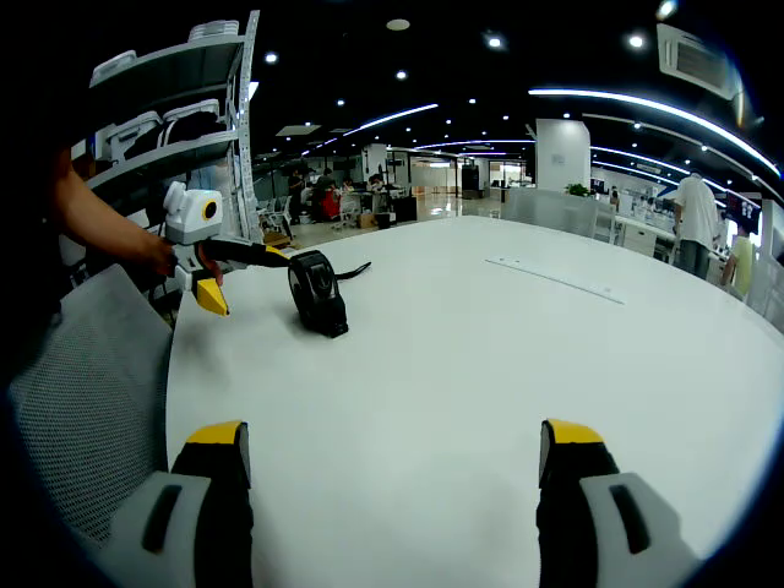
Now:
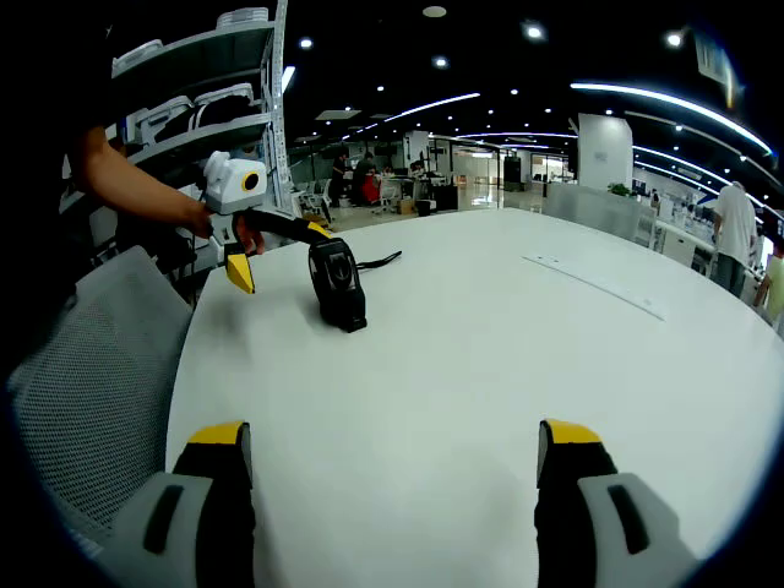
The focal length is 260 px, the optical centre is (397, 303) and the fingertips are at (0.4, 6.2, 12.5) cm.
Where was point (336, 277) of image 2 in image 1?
[318, 287]
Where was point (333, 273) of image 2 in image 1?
[315, 283]
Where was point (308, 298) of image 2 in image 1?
[287, 310]
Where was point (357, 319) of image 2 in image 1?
[339, 325]
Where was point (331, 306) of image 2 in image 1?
[312, 315]
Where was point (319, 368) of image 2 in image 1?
[307, 373]
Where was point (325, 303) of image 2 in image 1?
[305, 313]
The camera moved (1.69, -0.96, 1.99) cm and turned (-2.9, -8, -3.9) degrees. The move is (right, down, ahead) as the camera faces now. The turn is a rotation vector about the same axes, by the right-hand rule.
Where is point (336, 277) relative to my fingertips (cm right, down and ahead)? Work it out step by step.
In image 1: (318, 287)
Lens distortion: too large to triangulate
Depth ≈ 26.9 cm
Right of the camera ≈ -6.5 cm
Down from the camera ≈ -2.7 cm
From the fingertips = (right, down, depth) − fingertips = (-6.5, -2.7, 26.9) − (0.4, 6.2, 12.5) = (-6.9, -8.9, 14.4) cm
Is that point where the fingertips would close? no
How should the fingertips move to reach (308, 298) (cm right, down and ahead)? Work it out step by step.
In image 1: (287, 310)
Lens distortion: too large to triangulate
Depth ≈ 35.2 cm
Right of the camera ≈ -12.6 cm
Down from the camera ≈ -0.7 cm
From the fingertips = (right, down, depth) − fingertips = (-12.6, -0.7, 35.2) − (0.4, 6.2, 12.5) = (-13.0, -6.9, 22.7) cm
Is that point where the fingertips would close? no
